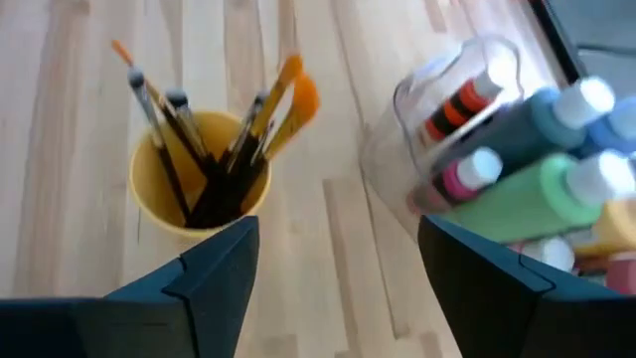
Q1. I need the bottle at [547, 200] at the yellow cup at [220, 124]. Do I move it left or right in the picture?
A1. left

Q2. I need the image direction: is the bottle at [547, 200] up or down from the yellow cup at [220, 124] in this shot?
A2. down

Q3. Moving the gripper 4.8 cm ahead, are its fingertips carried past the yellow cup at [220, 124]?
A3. No

